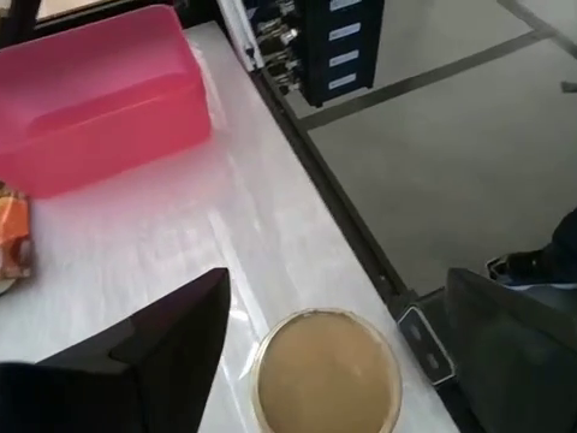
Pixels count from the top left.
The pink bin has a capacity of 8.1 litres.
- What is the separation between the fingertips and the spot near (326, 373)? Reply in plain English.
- Around 6.1 cm, I'd say.
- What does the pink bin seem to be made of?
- Plastic
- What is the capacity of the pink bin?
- The pink bin has a capacity of 8.1 litres.
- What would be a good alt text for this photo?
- A robot gripper hovers over a round tan object on a white work surface with a pink bin nearby.
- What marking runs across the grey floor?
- Dark straight lines
